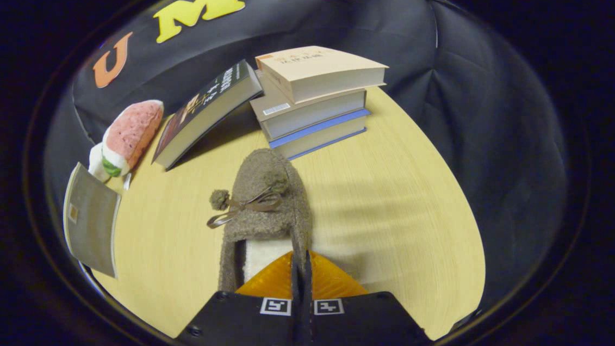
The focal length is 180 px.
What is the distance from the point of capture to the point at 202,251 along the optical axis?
178 mm

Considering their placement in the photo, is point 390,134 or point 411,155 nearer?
point 411,155

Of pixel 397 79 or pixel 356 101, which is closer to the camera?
pixel 356 101

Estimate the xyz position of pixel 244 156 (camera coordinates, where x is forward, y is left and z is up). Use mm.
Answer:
(289, 109, 32)

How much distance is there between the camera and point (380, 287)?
0.425ft

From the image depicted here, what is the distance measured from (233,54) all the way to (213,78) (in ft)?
0.416

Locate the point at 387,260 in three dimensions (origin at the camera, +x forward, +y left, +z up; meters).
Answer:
(0.150, -0.085, -0.108)

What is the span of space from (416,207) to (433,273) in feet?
0.342

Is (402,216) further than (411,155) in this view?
No

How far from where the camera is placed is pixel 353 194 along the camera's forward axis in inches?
8.53

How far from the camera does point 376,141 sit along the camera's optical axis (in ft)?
0.925

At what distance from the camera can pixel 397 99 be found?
0.641m

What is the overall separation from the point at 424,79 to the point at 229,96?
0.761m

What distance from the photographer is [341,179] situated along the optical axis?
0.236 metres

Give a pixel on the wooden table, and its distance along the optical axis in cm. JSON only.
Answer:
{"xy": [402, 216], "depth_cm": 18.4}

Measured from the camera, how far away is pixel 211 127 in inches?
10.22

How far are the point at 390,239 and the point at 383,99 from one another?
0.396 meters

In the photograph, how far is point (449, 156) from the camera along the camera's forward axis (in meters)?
0.533
